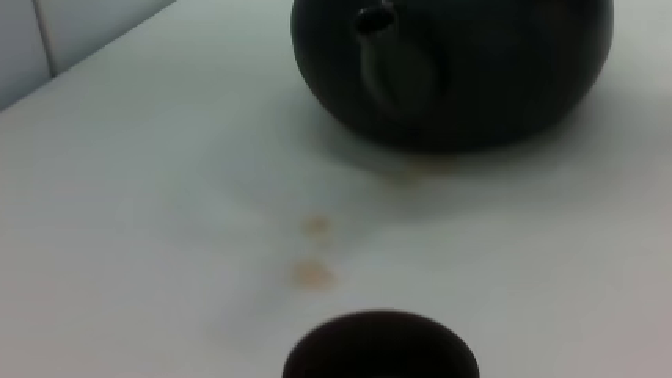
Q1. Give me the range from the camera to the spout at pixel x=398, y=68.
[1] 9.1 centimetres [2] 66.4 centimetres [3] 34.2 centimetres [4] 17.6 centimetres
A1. 3

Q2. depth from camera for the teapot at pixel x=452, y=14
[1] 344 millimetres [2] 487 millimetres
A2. 1

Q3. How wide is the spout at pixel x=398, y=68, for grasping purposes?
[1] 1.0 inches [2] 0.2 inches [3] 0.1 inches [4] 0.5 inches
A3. 1

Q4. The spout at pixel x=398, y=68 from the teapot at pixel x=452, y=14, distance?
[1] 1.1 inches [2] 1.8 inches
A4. 1

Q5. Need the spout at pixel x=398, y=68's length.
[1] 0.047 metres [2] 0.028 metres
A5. 1

